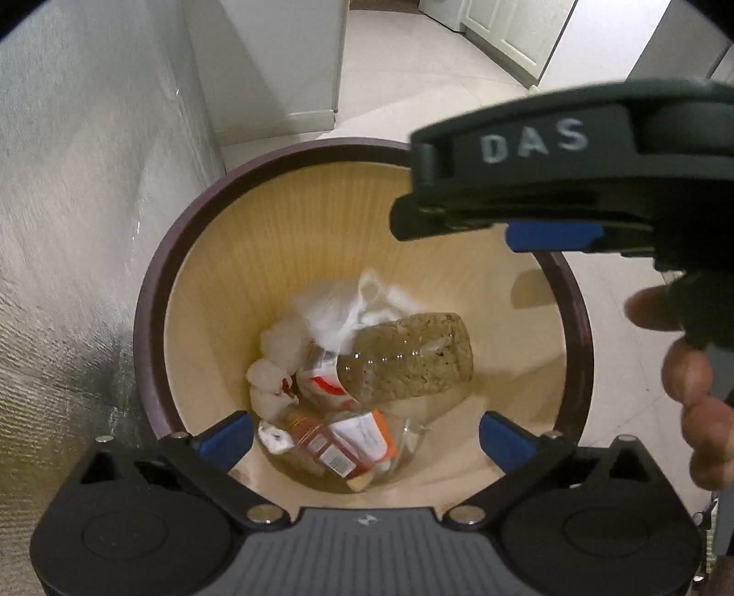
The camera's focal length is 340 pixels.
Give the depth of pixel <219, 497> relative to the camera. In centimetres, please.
The camera is 6.4 centimetres from pixel <219, 497>.
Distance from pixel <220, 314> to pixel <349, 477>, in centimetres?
That's roughly 18.6 centimetres.
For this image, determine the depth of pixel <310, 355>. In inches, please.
The depth is 12.7 inches.
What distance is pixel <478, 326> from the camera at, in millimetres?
It's about 266 millimetres away.
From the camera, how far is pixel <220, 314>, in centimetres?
22.1 centimetres, roughly.
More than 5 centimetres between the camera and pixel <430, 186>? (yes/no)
yes
